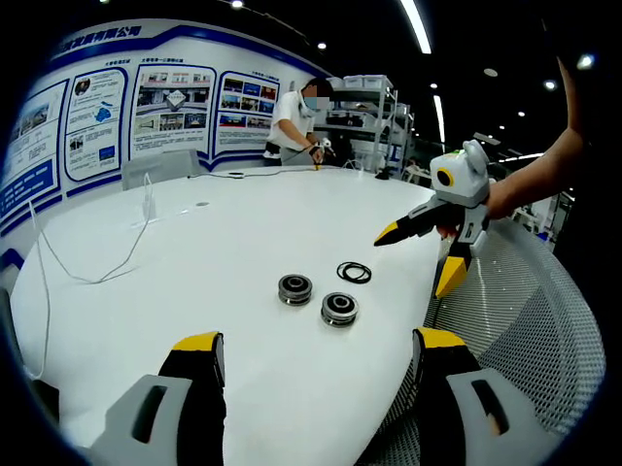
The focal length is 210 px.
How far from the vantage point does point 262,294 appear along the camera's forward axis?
247 mm

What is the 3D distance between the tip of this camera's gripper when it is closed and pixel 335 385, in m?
0.078

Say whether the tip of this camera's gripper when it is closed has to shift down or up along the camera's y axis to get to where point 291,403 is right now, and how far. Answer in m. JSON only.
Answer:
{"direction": "down", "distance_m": 0.076}

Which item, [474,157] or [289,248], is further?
[289,248]

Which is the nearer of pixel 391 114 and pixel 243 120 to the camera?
pixel 243 120

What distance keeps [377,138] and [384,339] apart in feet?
7.945

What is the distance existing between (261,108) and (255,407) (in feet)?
9.500

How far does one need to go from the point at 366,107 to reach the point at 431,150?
277.7cm

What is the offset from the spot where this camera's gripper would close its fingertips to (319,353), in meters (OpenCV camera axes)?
(-0.001, 0.054, 0.063)

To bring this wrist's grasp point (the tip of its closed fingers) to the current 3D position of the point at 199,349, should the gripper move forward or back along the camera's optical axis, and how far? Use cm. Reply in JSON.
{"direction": "back", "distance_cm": 3.8}

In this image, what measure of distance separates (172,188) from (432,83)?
453.6 centimetres

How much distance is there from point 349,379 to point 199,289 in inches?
8.20

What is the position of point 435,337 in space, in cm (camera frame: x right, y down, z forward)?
(6.4, 5.3, 8.7)

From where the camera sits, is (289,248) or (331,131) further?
(331,131)

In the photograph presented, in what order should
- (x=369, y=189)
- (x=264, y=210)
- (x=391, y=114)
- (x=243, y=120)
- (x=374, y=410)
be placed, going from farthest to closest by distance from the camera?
1. (x=391, y=114)
2. (x=243, y=120)
3. (x=369, y=189)
4. (x=264, y=210)
5. (x=374, y=410)

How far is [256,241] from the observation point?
14.60 inches

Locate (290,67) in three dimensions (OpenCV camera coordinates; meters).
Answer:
(-0.380, -2.487, 2.208)

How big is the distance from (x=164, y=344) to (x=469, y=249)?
1.110 feet

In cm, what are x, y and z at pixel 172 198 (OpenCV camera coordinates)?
(-48.7, -13.6, 56.6)

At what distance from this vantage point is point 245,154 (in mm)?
2398

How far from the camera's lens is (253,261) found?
0.310m

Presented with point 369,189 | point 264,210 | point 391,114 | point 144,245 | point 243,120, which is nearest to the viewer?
point 144,245

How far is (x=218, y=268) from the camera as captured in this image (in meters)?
0.281

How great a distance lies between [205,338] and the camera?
0.087 m

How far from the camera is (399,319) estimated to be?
0.227 meters

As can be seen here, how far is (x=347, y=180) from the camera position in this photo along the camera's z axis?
118.0cm

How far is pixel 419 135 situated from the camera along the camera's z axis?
4889 mm
